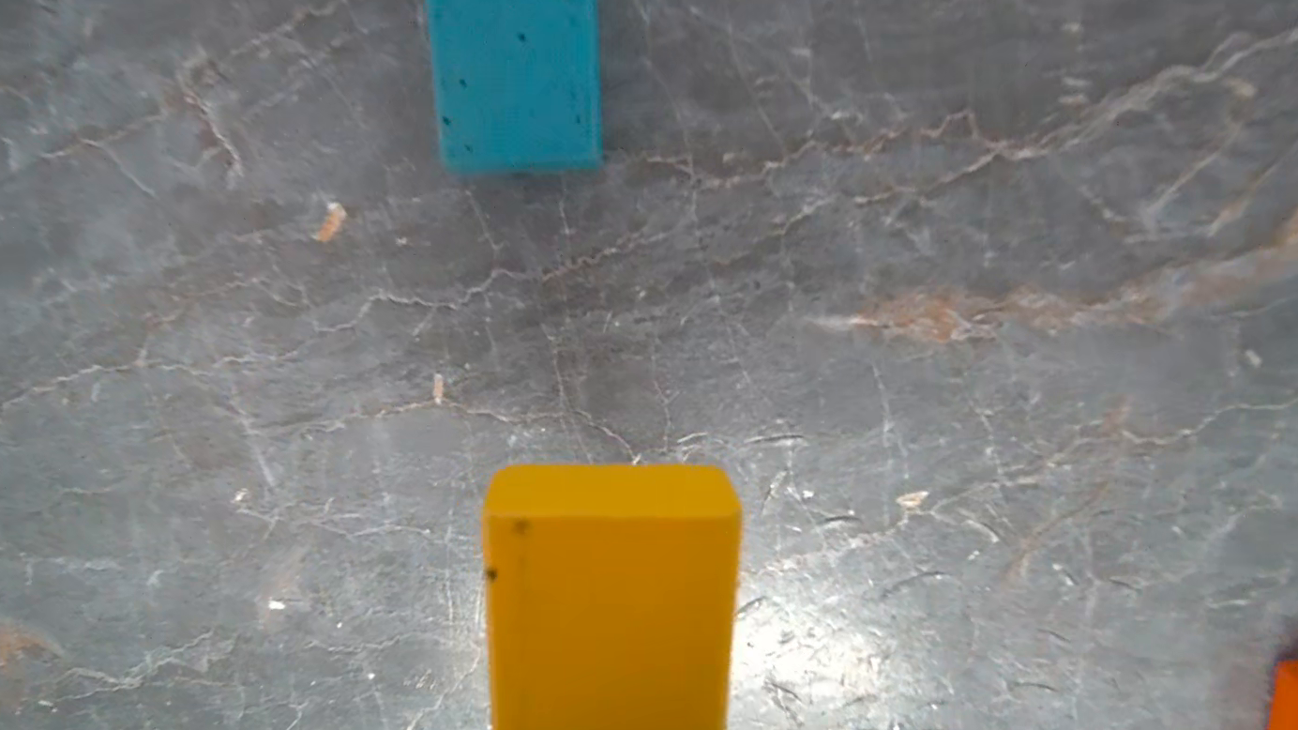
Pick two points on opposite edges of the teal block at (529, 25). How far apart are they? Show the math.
True span ≈ 3.0 cm
Opposite edges: (426, 30), (597, 23)
Apparent span = sqrt((597 - 426)^2 + (30 - 23)^2) = 171 px
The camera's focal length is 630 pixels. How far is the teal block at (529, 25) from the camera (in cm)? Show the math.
Depth = focal length * true span / apparent span = 630 * 3.0 / 171 = 11.1 cm
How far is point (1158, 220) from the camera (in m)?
0.126
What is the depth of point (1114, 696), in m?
0.155
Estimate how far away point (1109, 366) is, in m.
0.134
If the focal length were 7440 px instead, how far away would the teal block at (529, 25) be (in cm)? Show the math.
Depth = focal length * true span / apparent span = 7440 * 3.0 / 171 = 130.5 cm
